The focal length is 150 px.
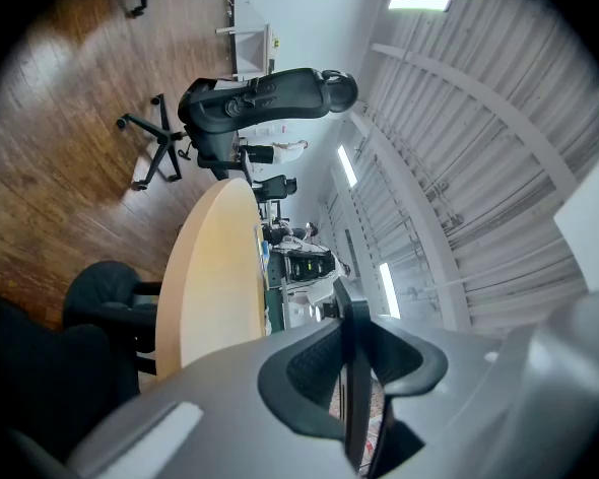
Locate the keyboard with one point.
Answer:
(355,393)

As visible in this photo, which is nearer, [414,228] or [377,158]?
[414,228]

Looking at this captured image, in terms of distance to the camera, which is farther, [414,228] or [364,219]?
[364,219]

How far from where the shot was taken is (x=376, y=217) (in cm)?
327.9

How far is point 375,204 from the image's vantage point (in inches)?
129.06

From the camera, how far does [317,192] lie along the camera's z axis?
17.212ft

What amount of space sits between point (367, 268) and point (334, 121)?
3.910m

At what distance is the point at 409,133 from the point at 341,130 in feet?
7.201

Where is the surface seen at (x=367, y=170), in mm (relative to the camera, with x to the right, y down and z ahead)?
(1642, -1684, 3420)

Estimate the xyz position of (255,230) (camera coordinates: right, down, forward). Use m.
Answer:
(-0.171, -0.034, 0.581)

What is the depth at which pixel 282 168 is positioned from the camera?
4517 mm

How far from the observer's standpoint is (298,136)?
3715 millimetres

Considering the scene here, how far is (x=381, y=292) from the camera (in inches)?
124.38

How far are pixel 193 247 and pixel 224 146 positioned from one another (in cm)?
110.1

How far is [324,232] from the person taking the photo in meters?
4.846

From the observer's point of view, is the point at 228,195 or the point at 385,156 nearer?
the point at 228,195

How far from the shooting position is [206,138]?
2.091 ft

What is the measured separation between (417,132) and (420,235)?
5.685 feet
